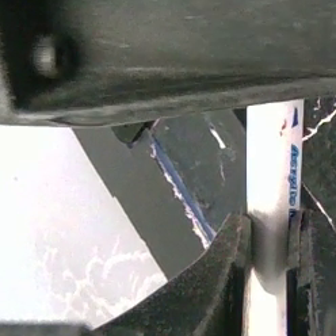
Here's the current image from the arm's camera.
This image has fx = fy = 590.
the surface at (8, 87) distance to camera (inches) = 3.8
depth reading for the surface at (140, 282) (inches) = 15.3
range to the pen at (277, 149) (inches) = 5.1
